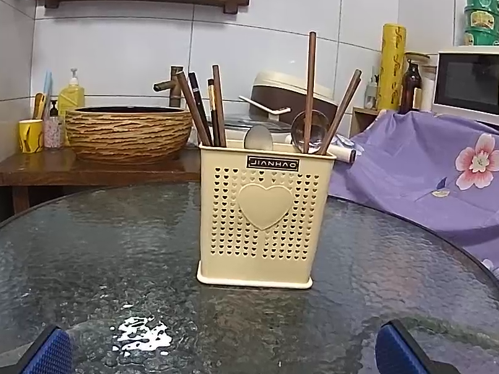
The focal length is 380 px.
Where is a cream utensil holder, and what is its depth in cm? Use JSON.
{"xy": [261, 201], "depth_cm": 39.8}
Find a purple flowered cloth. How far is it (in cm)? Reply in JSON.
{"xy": [436, 176], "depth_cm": 95.9}
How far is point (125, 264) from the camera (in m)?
0.47
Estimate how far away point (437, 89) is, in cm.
111.6
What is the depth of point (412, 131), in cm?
112.3
